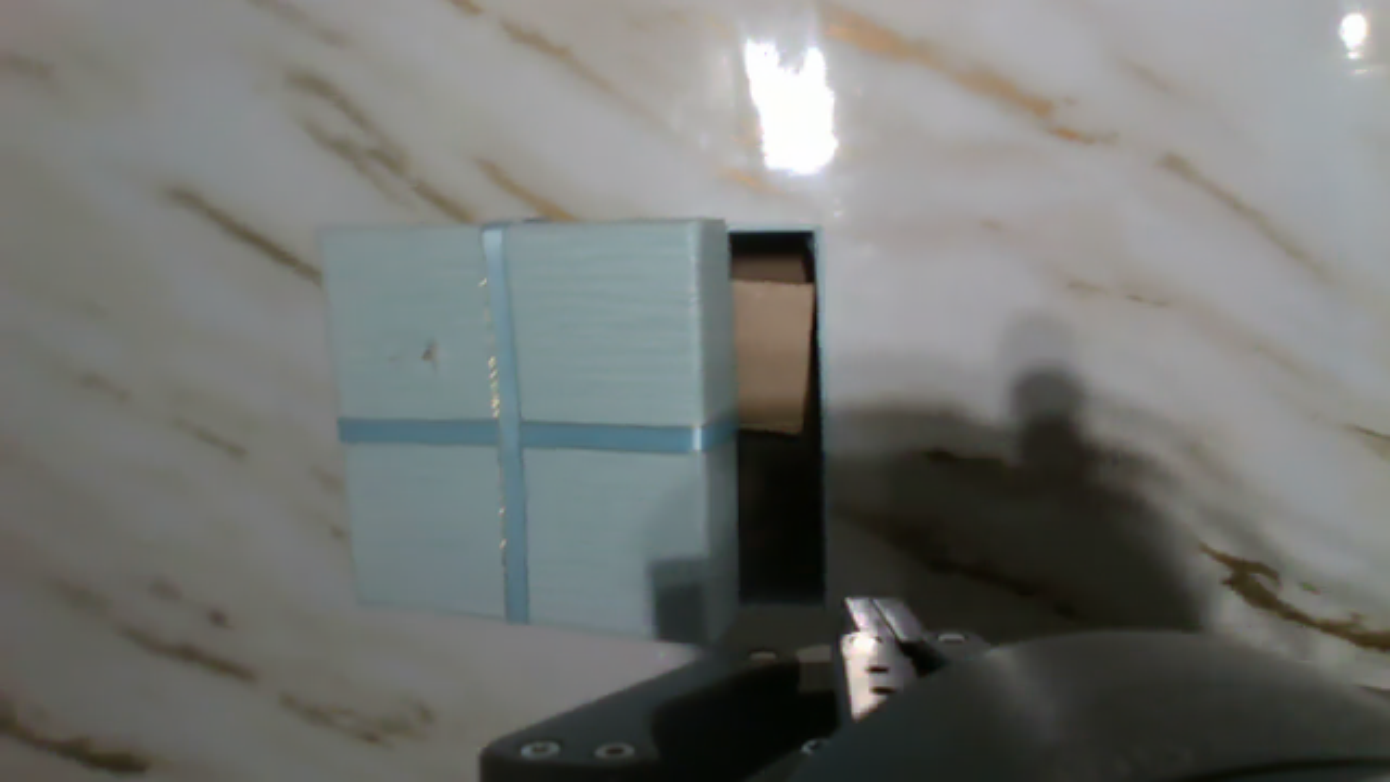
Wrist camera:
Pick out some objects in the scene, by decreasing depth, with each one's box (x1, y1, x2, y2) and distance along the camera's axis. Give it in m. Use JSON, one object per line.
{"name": "brown cardboard piece", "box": [732, 278, 814, 434], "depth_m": 0.364}
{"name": "light blue box lid", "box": [321, 226, 495, 419], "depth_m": 0.360}
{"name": "blue gift box", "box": [321, 222, 738, 641], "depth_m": 0.350}
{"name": "light blue box lid", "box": [506, 222, 736, 426], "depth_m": 0.332}

